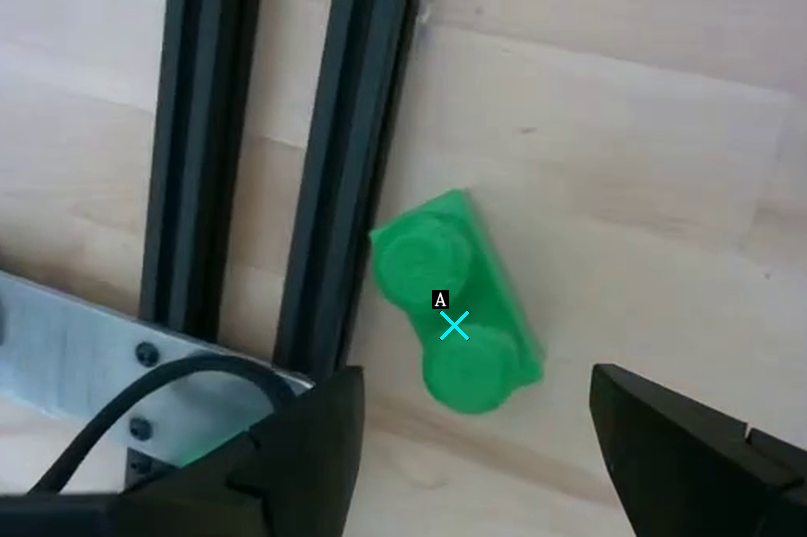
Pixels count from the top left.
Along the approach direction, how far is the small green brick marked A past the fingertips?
3.9 centimeters
